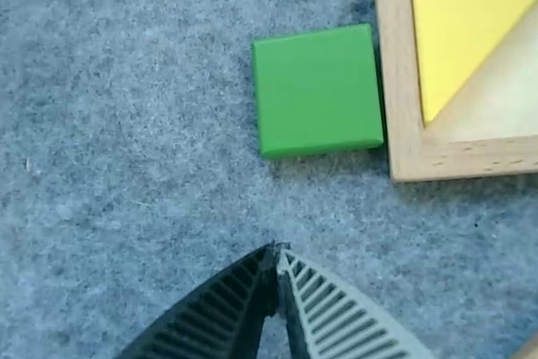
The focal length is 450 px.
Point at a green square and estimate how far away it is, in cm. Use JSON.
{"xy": [316, 79], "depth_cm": 12.4}
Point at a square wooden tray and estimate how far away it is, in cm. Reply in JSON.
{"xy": [534, 111], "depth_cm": 12.3}
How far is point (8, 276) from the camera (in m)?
0.14
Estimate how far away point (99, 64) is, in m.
0.14
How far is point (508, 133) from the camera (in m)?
0.12
